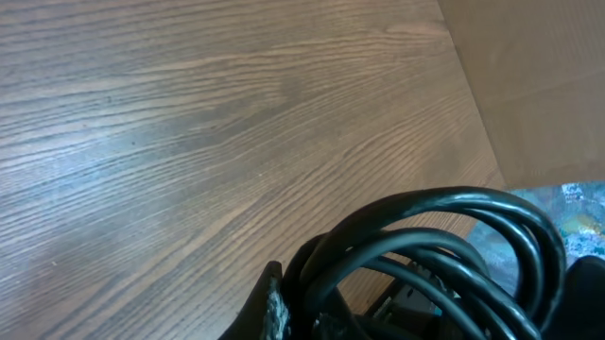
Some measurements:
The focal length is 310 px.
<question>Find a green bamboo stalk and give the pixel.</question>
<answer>This photo doesn't show any green bamboo stalk.</answer>
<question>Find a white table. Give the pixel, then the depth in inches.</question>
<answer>I don't see the white table anywhere in the frame.</answer>
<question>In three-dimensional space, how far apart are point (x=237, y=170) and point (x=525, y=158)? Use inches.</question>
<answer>27.1 inches</answer>
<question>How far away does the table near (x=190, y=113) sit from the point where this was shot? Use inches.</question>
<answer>12.4 inches</answer>
